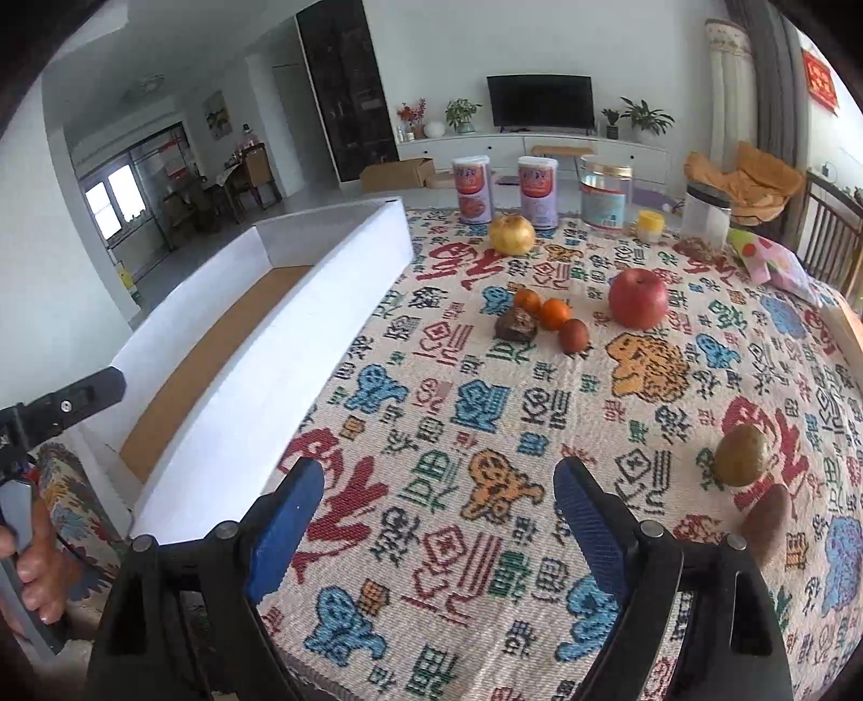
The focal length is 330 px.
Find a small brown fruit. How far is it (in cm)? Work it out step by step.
Position in the image: (573, 335)
Endpoints: (571, 318), (575, 354)
Size in the image = √((575 − 571)² + (354 − 318)²) = 36 px
Actual size ≈ 3.3 cm
Distance = focal length × actual size ÷ size in the image = 330 × 3.3 ÷ 36 = 30.2 cm
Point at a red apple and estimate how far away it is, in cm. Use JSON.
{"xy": [638, 300], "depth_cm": 27.0}
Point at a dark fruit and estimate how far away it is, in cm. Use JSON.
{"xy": [514, 324], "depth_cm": 30.3}
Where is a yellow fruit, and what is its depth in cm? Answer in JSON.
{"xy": [511, 234], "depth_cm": 40.6}
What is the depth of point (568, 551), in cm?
17.9
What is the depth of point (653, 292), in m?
0.263
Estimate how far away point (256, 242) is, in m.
0.507
